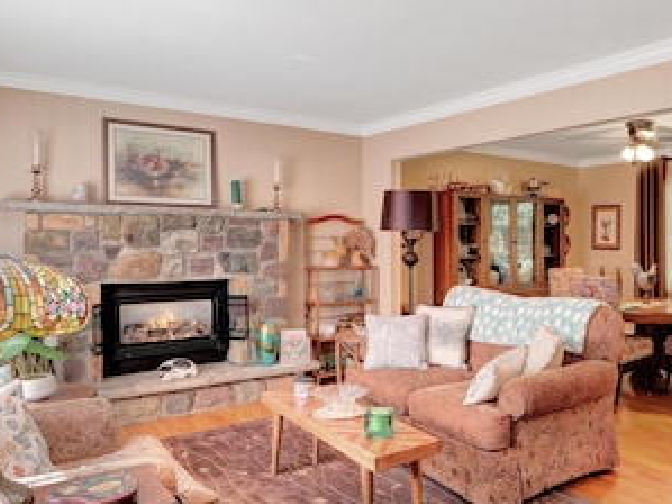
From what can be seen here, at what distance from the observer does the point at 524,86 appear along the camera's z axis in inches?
163

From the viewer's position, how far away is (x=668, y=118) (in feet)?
16.9

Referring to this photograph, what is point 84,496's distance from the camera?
64.2 inches

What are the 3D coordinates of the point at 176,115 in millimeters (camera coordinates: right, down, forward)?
(-1279, -1156, 5311)

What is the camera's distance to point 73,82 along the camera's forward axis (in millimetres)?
4887

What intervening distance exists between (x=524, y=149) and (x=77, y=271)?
5.00 metres

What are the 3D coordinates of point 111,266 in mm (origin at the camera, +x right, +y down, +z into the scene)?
(-1691, 110, 5048)

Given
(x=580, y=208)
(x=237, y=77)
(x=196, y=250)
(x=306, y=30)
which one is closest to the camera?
(x=306, y=30)

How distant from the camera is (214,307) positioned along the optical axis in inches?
218

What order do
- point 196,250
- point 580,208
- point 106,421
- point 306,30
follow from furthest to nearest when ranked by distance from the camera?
point 580,208
point 196,250
point 306,30
point 106,421

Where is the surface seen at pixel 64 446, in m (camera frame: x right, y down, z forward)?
(-1.06, 0.79, 2.65)

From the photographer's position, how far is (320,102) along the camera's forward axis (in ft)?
16.9

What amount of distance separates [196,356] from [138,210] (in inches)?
53.1

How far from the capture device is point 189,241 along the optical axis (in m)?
5.32

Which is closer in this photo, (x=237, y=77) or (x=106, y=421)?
(x=106, y=421)

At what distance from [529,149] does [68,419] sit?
594 cm

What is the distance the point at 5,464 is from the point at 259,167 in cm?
379

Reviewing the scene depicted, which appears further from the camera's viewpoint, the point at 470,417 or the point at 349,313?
the point at 349,313

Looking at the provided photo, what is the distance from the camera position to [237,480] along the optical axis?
3456 mm

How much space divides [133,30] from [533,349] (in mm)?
2896

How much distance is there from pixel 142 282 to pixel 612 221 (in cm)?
565

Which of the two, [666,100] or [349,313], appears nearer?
[666,100]

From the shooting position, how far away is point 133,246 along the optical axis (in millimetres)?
5122
